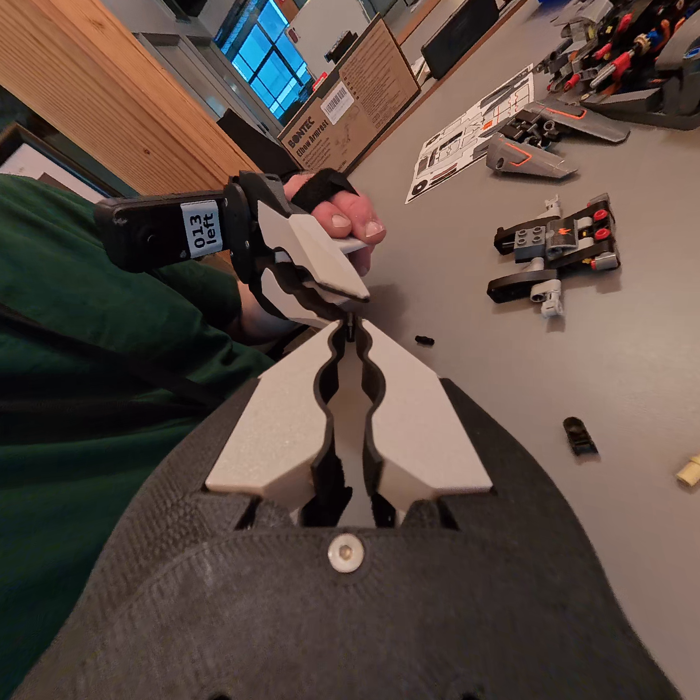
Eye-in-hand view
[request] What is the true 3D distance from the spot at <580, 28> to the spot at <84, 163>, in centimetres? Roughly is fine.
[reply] 336 centimetres
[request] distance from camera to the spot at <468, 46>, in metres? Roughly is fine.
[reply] 0.54 metres
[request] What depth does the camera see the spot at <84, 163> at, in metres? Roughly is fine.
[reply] 2.35 metres
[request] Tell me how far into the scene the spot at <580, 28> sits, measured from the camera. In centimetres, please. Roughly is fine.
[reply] 23 centimetres
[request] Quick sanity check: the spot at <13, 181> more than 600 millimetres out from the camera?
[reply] No
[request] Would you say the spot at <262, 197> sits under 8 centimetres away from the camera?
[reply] No
